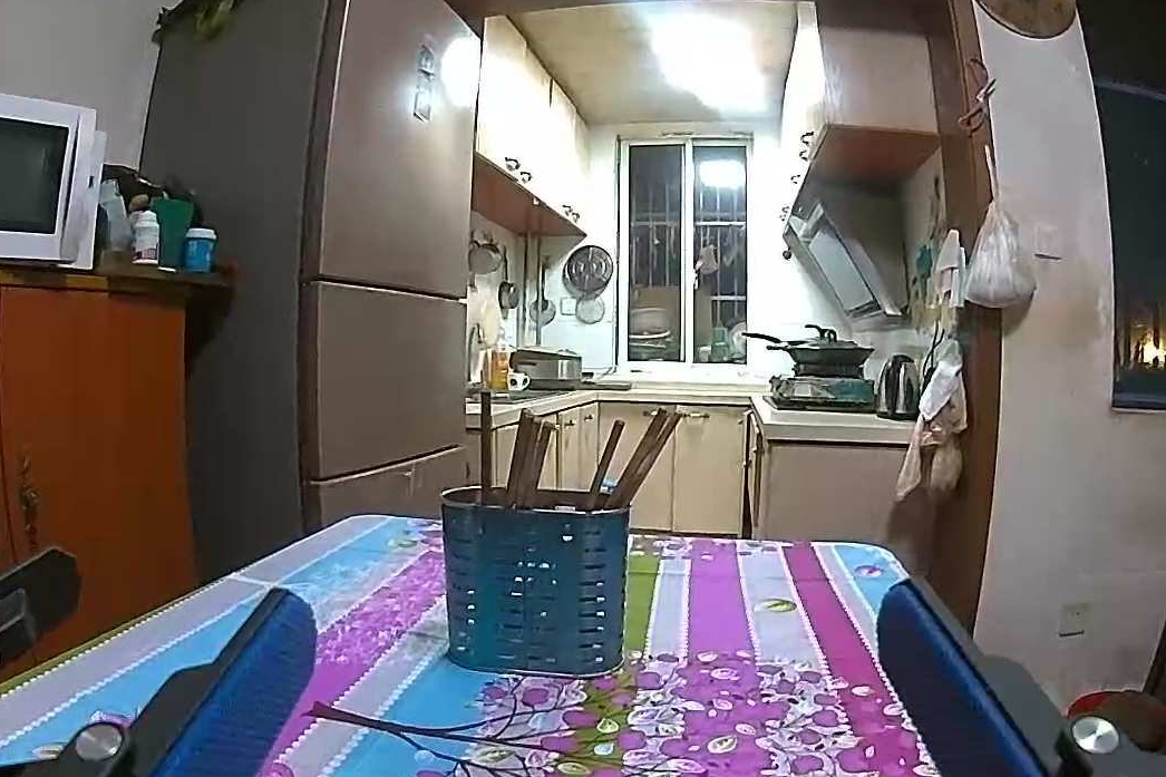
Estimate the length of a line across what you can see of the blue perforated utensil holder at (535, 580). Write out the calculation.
Real size ≈ 14.2 cm
Opposite edges: (446, 578), (623, 586)
Size in the image = √((623 - 446)² + (586 - 578)²) = 177 px
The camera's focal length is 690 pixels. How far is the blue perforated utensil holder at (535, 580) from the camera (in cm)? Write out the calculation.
Depth = focal length × real size / size in the image = 690 × 14.2 / 177 = 55.4 cm
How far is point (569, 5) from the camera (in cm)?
188.9
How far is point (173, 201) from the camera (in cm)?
100.6
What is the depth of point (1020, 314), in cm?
145.5
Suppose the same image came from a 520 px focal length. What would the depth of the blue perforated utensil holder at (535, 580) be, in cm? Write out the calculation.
Depth = focal length × real size / size in the image = 520 × 14.2 / 177 = 41.7 cm
